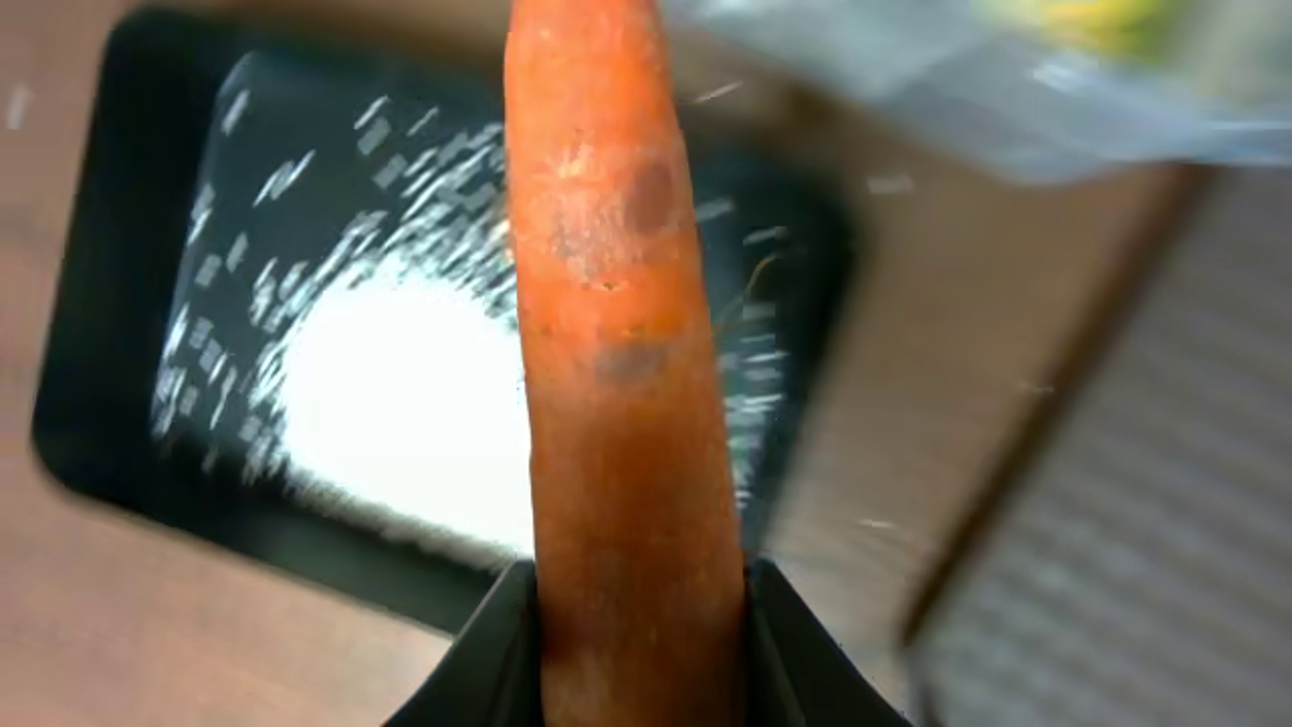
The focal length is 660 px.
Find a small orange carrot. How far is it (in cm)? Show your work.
Location: (616, 344)
Opposite edges: (524, 370), (713, 357)
Apparent size = √((713 − 524)² + (370 − 357)²) = 189 px
Actual size ≈ 2.5 cm
Distance from the camera = focal length × actual size / apparent size = 660 × 2.5 / 189 = 8.7 cm
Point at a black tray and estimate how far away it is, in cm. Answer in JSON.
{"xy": [142, 406], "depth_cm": 28.4}
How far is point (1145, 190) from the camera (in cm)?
23.3
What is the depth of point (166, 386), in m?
0.28
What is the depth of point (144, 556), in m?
0.29
